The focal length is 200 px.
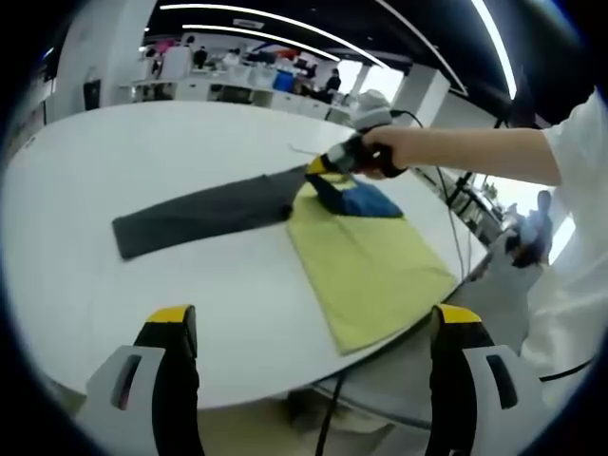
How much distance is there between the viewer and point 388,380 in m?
0.189

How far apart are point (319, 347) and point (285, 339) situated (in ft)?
0.136

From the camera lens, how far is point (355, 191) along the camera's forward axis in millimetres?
529

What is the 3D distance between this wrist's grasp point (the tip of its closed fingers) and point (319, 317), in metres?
0.130

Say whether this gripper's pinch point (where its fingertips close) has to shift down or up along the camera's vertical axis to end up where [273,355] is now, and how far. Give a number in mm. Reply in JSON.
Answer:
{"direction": "down", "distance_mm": 91}

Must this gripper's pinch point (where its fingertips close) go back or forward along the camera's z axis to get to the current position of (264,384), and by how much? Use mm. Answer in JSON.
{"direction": "forward", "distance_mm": 26}

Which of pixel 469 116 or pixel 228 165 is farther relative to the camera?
pixel 469 116

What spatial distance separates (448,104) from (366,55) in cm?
295.1

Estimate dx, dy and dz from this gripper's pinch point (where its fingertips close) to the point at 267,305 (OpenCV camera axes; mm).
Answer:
(-51, 48, 99)

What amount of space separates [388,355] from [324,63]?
960.7 centimetres

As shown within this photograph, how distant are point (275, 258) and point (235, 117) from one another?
0.715m

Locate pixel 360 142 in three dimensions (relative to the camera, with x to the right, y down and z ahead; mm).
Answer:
(76, -127, 294)

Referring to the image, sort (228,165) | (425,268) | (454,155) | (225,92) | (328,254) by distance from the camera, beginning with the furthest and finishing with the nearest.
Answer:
(225,92) > (228,165) > (425,268) > (328,254) > (454,155)

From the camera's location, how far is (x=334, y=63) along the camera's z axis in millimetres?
6750

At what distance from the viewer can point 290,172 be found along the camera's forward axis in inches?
19.13

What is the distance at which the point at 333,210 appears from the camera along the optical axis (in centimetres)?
42.5

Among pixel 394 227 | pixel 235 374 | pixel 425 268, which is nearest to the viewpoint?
pixel 235 374

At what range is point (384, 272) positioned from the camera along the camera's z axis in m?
0.335

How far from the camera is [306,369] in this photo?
177 millimetres

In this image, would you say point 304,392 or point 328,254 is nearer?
point 304,392

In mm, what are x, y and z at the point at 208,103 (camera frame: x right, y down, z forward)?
(-540, -625, 813)

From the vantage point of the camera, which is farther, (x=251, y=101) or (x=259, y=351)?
(x=251, y=101)

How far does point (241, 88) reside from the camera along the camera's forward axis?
2.591 meters

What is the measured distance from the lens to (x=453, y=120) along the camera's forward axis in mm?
3688

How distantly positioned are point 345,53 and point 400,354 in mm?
8574

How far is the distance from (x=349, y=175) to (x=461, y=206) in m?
1.822

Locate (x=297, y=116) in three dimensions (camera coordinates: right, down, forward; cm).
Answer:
(-8.3, -62.5, 106.4)
